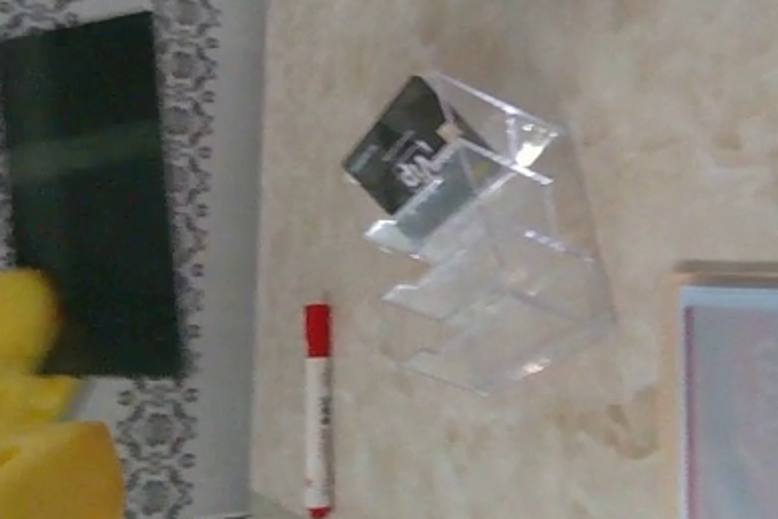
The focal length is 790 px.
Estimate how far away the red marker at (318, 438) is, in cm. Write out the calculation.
Actual size ≈ 14.4 cm
Edges: (318, 303), (318, 517)
Size in the image = 517 − 303 = 214 px
Depth = focal length × actual size ÷ size in the image = 790 × 14.4 ÷ 214 = 53.2 cm
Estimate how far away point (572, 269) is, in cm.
33.8
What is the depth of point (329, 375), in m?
0.558
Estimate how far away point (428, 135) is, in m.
0.349
